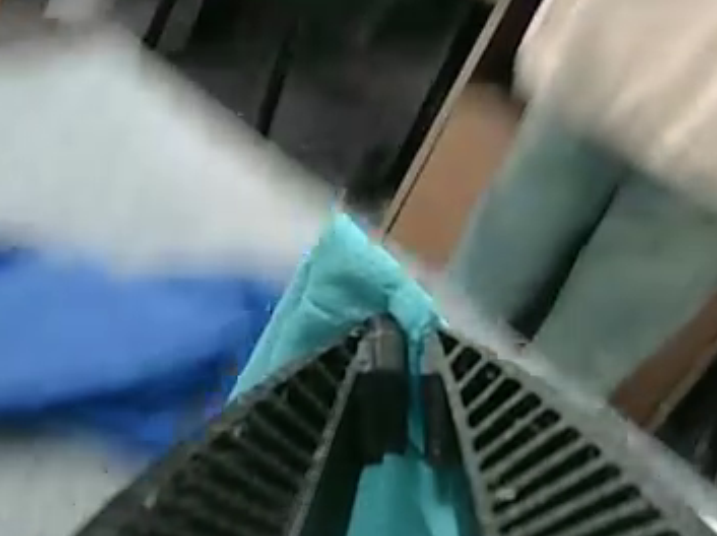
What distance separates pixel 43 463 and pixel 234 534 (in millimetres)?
388

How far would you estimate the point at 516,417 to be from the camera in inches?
4.21

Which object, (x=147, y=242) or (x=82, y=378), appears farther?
(x=147, y=242)

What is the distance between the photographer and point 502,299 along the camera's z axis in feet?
3.93

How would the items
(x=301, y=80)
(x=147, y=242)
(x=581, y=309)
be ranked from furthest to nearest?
(x=301, y=80)
(x=581, y=309)
(x=147, y=242)

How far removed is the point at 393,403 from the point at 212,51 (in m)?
2.11

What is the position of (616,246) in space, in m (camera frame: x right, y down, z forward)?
(0.306, -0.024, 1.080)

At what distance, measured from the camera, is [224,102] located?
6.527ft

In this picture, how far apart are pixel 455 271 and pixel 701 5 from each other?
473 mm

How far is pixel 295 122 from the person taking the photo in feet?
6.59

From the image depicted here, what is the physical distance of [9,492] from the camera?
0.43m

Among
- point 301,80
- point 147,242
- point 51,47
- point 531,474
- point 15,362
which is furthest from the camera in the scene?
point 301,80

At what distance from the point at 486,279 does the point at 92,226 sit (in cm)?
69.9

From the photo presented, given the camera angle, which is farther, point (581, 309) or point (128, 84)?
point (581, 309)

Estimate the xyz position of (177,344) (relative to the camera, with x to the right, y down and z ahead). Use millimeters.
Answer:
(-88, 37, 473)

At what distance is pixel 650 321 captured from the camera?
109.7 centimetres

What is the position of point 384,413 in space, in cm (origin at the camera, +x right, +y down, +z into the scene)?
(0.3, 1.8, 12.0)

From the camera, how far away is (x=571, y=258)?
1157 mm

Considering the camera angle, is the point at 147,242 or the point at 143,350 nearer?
the point at 143,350

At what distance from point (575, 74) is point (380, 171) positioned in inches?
38.97

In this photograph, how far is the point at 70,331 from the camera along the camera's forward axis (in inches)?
18.30

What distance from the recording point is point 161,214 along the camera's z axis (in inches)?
23.99
